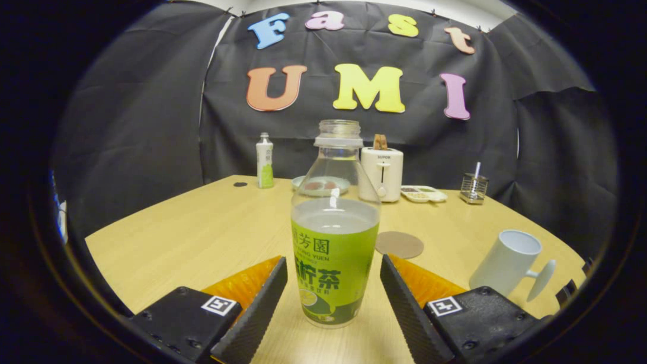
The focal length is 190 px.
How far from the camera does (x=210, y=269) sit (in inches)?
8.20

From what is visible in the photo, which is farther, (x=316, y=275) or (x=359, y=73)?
(x=359, y=73)

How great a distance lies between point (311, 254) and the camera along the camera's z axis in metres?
0.12

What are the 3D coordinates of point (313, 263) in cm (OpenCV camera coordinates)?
(-0.7, 6.3, 11.9)

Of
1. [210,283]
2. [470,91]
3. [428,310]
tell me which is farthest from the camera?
[470,91]

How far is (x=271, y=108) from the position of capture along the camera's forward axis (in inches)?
32.47

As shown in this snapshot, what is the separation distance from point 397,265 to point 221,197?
1.781 feet

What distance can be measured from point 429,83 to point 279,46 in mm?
830

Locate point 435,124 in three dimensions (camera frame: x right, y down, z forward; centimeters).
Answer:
(51.8, -31.0, 74.1)

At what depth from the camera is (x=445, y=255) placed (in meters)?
0.25

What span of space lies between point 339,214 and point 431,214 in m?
0.42

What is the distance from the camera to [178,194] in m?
0.70

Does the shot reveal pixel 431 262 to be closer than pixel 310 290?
No

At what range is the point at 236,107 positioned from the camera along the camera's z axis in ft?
2.63

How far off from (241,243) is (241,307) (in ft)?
0.81

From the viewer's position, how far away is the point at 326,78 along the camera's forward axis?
785 millimetres

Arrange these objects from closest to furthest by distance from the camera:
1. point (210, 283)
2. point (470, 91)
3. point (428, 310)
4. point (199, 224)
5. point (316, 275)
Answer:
point (428, 310), point (316, 275), point (210, 283), point (199, 224), point (470, 91)

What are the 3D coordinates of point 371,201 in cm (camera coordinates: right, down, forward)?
(3.1, 1.4, 12.2)

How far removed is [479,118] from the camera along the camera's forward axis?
683 mm

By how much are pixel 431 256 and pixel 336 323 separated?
0.678 ft

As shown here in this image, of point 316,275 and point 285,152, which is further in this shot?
point 285,152

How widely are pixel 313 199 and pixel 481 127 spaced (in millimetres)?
1055

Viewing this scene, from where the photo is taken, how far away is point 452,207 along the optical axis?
47.1 cm
